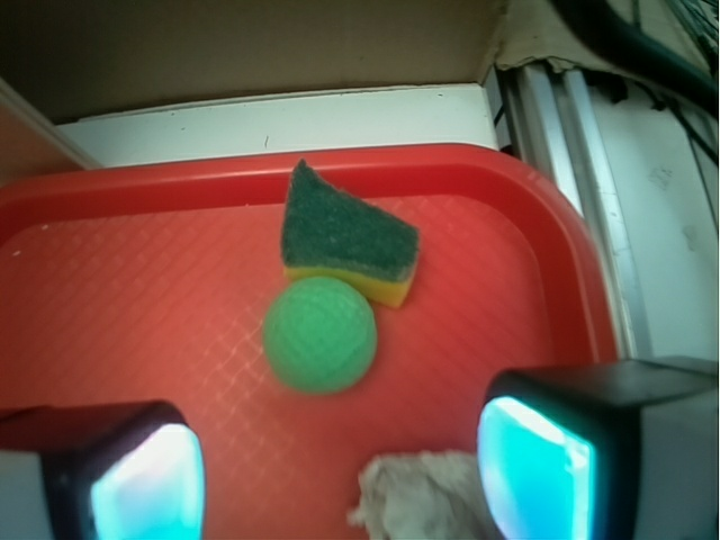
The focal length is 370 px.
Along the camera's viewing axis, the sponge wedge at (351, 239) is 13.6 centimetres out.
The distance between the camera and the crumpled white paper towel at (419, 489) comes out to 12.9 centimetres.
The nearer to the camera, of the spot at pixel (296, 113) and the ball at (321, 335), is the ball at (321, 335).
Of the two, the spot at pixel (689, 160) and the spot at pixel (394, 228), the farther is the spot at pixel (689, 160).
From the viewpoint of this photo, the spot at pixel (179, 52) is 16.6 centimetres away.
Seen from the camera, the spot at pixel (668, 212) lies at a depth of 18.3 centimetres.
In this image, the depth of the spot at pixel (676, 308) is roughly 17.2 centimetres.
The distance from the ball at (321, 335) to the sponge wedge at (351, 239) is 3.7 centimetres.
